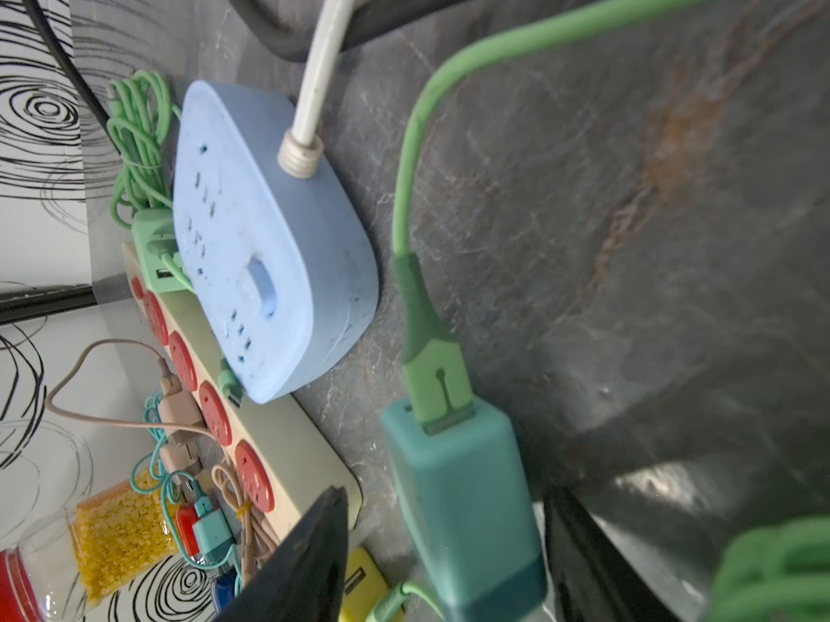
To line up with the power strip at (289, 444), the gripper must shift left.
Measured along the approach axis, the fingertips are short of the power strip at (289, 444) by 6.7 cm.
